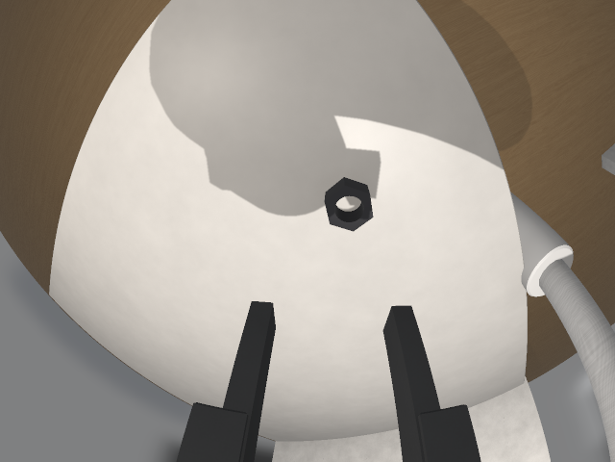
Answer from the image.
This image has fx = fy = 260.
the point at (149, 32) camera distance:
6.0 in
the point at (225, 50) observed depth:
6.6 in
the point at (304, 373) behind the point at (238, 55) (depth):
9.7 in
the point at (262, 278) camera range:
11.6 in
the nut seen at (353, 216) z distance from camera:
8.9 in
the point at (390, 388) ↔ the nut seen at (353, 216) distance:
16.3 in
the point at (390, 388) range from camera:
17.1 in
